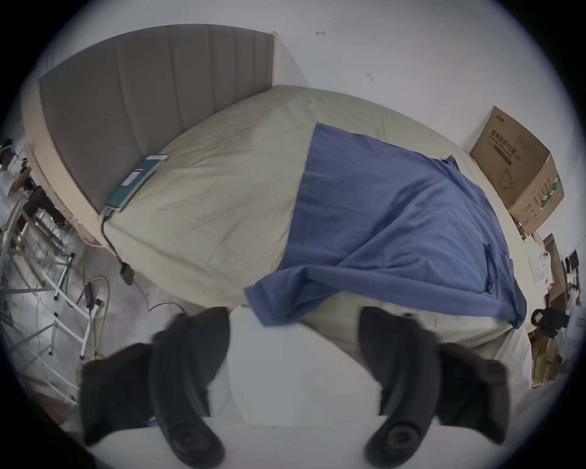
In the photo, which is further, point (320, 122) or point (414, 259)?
point (320, 122)

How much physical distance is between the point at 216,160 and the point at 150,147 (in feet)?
0.69

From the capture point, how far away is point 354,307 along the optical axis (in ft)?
0.57

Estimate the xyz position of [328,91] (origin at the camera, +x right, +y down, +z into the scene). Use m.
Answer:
(0.209, -0.861, 0.791)

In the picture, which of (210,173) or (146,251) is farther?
(210,173)

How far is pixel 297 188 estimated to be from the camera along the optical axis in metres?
0.26

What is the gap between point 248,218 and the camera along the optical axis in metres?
0.22

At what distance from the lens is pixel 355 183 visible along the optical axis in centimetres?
27.4

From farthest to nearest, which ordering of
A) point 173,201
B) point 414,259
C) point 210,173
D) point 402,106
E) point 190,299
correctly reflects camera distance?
point 402,106
point 210,173
point 173,201
point 414,259
point 190,299

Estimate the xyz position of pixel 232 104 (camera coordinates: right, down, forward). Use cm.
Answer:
(-23.5, -50.6, 52.4)

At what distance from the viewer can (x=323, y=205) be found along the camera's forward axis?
239 millimetres

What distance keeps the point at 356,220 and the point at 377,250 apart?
0.05 metres

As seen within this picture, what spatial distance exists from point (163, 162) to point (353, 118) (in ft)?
1.97

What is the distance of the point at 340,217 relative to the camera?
23.0 centimetres

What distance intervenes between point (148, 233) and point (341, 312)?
0.899ft

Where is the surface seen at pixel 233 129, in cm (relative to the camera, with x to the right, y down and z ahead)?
(-15.4, -27.1, 37.4)

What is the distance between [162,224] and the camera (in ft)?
0.66

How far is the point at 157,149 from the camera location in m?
0.32

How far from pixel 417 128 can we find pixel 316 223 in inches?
35.74

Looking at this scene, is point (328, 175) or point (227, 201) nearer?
point (227, 201)

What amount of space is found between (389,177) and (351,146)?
0.12 meters

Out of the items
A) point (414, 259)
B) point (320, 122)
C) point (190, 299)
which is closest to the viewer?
point (190, 299)

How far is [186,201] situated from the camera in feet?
0.74
